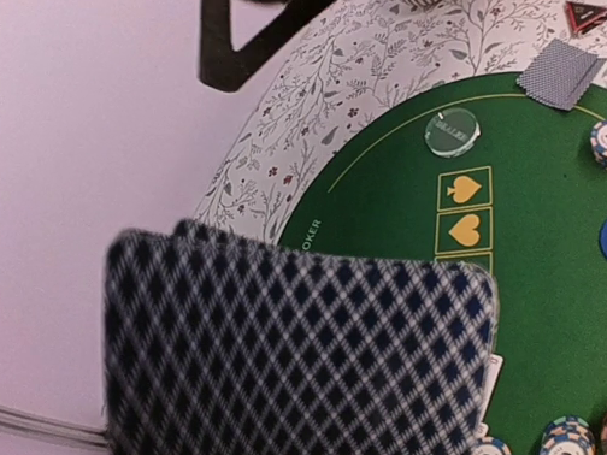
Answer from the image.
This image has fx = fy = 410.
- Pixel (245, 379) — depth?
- 0.050m
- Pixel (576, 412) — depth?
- 0.234m
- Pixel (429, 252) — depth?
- 0.374m
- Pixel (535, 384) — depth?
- 0.263m
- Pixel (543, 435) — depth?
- 0.240m
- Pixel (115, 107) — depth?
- 0.547m
